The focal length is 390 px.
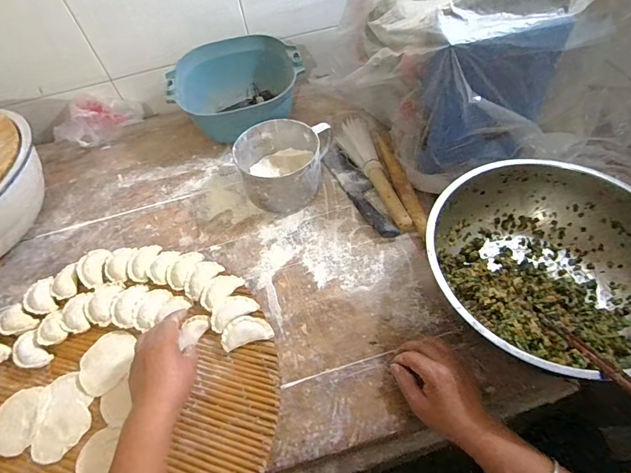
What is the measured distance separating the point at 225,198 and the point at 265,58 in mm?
344

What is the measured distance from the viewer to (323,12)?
0.89 m

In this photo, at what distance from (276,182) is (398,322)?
28.5 cm

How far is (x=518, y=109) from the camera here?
1.889 ft

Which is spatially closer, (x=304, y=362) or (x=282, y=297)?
(x=304, y=362)

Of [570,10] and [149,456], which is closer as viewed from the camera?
[149,456]

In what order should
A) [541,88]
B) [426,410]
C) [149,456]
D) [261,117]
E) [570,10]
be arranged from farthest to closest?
[261,117]
[541,88]
[570,10]
[426,410]
[149,456]

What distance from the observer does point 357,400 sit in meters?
0.49

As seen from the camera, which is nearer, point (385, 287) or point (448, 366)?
point (448, 366)

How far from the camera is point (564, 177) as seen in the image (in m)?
0.55

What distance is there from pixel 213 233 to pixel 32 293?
0.28 metres

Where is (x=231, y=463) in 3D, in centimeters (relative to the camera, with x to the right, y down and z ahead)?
(-9.6, 26.0, 44.6)

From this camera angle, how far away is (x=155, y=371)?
0.43 metres

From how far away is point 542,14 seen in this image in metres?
0.50

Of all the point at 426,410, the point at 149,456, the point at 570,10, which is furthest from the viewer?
the point at 570,10

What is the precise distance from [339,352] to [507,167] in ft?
1.18

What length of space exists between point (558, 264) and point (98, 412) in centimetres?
65.8

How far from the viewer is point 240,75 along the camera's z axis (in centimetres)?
84.7

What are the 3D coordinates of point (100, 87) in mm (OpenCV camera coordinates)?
(-493, -342, 897)

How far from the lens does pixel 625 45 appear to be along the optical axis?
25.34 inches

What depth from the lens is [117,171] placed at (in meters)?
0.78

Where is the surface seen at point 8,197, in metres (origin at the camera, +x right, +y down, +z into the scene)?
(-0.467, -0.059, 0.596)

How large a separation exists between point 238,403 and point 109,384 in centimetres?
17.2
